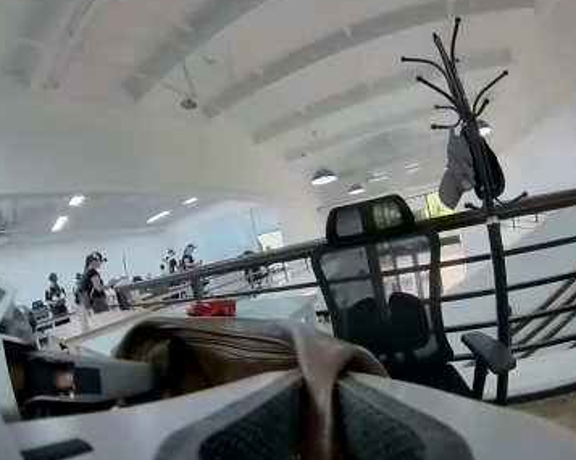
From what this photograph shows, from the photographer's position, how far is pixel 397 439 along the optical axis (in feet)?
0.176

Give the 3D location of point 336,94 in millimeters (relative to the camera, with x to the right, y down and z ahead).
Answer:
(853, -2556, 4243)

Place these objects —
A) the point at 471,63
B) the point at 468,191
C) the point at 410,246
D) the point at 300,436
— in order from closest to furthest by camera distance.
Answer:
1. the point at 300,436
2. the point at 468,191
3. the point at 410,246
4. the point at 471,63

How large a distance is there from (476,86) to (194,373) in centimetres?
552.2

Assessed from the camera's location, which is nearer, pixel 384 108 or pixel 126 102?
pixel 126 102

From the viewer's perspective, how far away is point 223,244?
5.829 meters

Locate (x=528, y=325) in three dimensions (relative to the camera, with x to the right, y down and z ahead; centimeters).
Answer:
(246.4, 93.7, 168.6)

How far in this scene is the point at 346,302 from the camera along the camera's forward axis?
0.897 metres

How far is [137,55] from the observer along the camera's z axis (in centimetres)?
246.6

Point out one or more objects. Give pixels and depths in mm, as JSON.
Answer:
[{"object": "chair", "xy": [396, 305], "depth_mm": 827}]

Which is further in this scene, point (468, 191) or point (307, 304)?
point (307, 304)

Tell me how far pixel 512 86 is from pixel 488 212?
15.308 feet

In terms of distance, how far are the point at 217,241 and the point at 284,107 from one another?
3.367m

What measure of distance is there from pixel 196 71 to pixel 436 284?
3.916 metres

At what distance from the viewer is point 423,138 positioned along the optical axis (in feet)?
16.441

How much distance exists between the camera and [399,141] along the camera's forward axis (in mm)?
5160

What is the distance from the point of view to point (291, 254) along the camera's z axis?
1.397 metres

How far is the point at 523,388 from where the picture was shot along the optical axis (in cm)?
72.4
